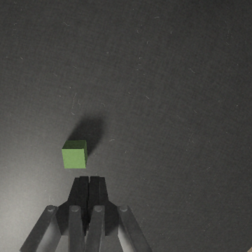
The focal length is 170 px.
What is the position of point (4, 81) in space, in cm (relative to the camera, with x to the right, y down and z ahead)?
(-18.0, -6.8, 21.0)

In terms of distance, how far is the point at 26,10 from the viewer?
0.597ft

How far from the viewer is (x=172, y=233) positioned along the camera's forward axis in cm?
35.2

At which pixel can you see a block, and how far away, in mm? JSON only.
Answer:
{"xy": [75, 154], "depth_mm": 226}

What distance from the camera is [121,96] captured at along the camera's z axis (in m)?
0.24

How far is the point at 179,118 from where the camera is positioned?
260 mm

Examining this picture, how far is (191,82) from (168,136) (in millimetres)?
91

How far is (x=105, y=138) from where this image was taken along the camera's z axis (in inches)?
10.09

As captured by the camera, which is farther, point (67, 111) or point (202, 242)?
point (202, 242)

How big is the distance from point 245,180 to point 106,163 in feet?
1.06

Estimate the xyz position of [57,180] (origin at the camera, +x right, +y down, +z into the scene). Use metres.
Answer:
(-0.115, 0.093, 0.271)

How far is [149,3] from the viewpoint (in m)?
0.20

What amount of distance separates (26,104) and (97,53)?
0.13 meters

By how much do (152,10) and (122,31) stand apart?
5.5 centimetres

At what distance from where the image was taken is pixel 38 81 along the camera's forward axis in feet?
0.72

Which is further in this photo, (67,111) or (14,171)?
(14,171)

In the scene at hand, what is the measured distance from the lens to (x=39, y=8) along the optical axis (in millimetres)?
185
